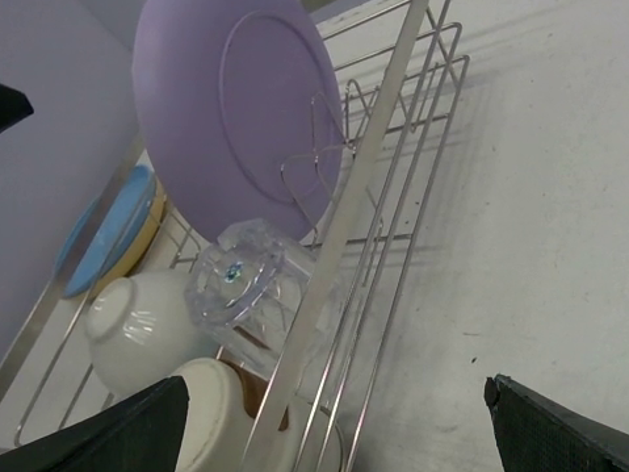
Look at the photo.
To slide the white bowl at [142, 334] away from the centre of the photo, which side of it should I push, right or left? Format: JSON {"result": "right"}
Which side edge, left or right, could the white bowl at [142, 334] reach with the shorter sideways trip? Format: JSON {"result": "left"}
